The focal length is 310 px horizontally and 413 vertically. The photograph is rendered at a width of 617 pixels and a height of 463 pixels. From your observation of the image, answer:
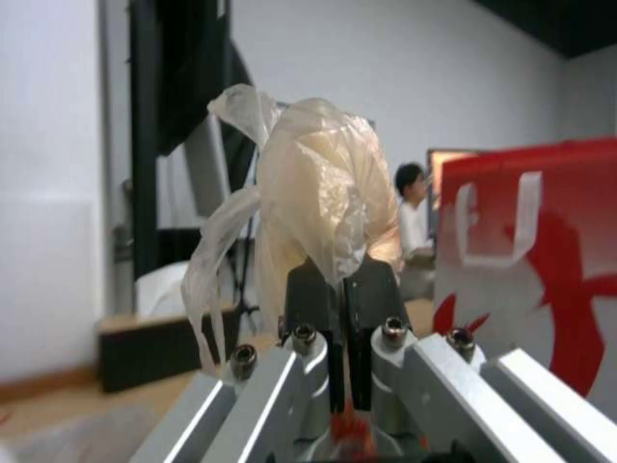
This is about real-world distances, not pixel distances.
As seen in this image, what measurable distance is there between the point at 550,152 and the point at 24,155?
2.564ft

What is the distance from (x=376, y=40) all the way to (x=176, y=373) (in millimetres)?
3116

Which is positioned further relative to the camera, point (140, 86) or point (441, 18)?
point (441, 18)

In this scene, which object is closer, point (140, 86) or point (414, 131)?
point (140, 86)

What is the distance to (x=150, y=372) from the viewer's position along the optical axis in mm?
508

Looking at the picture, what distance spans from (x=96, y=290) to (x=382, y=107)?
2998mm

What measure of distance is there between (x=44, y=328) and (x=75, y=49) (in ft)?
1.117

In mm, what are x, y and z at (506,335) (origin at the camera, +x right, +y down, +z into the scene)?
(326, 121, 510)

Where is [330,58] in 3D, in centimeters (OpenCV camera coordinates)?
(20.3, -120.5, 281.0)

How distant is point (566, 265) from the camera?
44.2 centimetres

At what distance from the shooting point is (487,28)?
3.810 metres

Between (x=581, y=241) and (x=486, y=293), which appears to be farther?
(x=486, y=293)

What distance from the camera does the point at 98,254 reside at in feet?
1.769

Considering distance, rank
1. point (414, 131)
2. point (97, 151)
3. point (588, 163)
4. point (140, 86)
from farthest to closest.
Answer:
point (414, 131) > point (140, 86) > point (97, 151) > point (588, 163)

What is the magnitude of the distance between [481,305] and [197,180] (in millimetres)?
1074

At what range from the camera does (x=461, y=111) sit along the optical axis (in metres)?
3.686

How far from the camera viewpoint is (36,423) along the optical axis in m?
0.411

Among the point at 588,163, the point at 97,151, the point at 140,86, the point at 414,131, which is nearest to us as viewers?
the point at 588,163

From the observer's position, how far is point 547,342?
0.463 meters

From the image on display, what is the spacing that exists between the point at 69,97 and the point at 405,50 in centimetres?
332.9

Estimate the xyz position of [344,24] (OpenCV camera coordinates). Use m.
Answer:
(0.338, -1.472, 2.864)

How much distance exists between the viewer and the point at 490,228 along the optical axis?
1.717 feet

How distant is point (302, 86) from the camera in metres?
2.686
